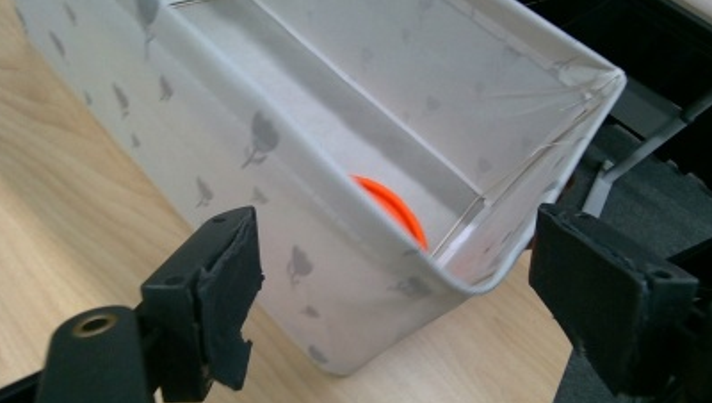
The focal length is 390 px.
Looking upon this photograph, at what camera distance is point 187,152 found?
0.826 ft

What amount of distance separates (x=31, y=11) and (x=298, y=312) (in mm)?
337

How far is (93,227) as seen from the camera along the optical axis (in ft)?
1.03

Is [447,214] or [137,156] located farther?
[447,214]

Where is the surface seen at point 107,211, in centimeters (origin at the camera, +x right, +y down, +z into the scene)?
(-20.7, 0.8, 32.5)

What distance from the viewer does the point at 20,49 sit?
0.39 m

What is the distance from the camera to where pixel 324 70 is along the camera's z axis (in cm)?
49.9

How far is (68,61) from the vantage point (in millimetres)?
333

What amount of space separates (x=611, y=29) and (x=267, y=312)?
1726 millimetres

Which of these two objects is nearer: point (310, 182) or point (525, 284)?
point (310, 182)

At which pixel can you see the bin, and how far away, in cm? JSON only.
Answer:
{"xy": [209, 136], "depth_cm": 21.7}

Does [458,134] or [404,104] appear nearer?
[458,134]

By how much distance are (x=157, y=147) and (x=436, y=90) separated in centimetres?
29.2

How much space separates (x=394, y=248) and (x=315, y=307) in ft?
0.33

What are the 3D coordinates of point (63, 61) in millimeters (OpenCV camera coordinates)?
(-259, -124, 345)

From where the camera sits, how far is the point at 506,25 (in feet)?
1.15

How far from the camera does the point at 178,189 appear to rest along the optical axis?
0.30 metres

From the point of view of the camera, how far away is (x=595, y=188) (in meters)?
1.61
